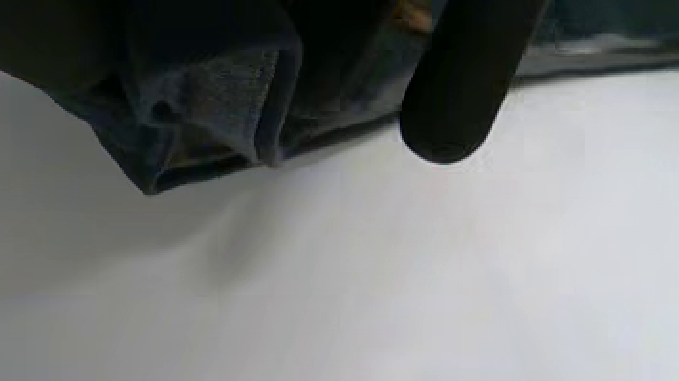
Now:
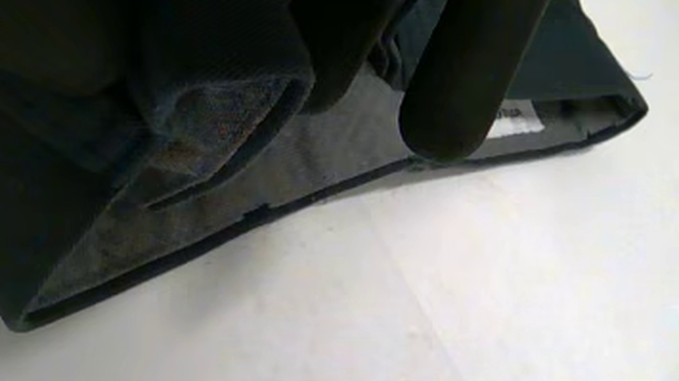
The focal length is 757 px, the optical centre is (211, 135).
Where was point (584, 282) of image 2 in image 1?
[673, 243]
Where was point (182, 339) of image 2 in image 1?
[272, 244]
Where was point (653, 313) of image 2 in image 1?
out of view
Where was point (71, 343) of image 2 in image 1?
[174, 234]
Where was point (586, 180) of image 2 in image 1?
out of view
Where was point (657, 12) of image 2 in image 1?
out of view
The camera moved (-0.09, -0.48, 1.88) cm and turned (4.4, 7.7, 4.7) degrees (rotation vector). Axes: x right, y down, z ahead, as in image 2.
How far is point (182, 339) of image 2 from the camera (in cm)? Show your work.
In image 1: (272, 244)
Lens distortion: small
With the camera's turn undone = (272, 244) rotated by (-4.4, -7.7, -4.7) degrees = (182, 303)
Parallax in y = 303 - 339 = -36 px
Pixels from centre = 303 - 135 = 168 px
Depth = (focal length * move down - pixels from centre * move ahead) / parallax = (757 * (-0.48) - 168 * 1.88) / (-36) = (-363.36 - 315.84) / (-36) = -679.2 / (-36) = 18.9 cm
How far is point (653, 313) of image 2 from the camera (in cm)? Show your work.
In image 1: out of view, so can't triangulate
Depth: about 30.7 cm
